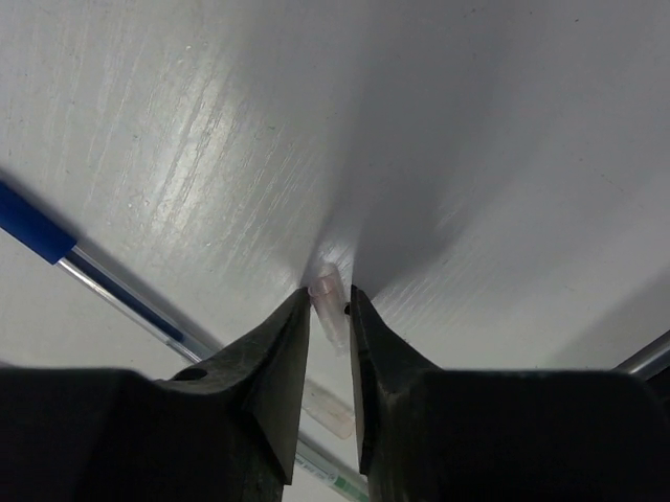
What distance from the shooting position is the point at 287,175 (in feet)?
0.407

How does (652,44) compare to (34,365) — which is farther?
(34,365)

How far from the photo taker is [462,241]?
0.135m

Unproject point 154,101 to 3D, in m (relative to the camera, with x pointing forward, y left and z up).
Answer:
(0.113, 0.052, 0.041)

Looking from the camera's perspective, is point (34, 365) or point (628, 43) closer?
point (628, 43)

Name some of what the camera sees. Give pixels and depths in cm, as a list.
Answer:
- pale pen cap (328, 289): 14.7 cm
- blue pen (31, 226): 12.8 cm

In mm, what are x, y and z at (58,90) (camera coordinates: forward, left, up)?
(112, 79, 44)

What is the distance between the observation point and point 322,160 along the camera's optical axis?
0.121m

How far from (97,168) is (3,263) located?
0.194 ft

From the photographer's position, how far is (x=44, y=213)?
13.3cm

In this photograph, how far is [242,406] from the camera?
63mm

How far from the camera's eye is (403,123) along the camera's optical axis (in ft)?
0.376

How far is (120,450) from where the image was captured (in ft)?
0.119

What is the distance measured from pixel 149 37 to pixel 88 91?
0.96 inches

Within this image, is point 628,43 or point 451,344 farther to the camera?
point 451,344

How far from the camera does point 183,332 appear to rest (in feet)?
0.524

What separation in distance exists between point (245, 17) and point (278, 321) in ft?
0.255

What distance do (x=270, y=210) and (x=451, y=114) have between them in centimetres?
6.1
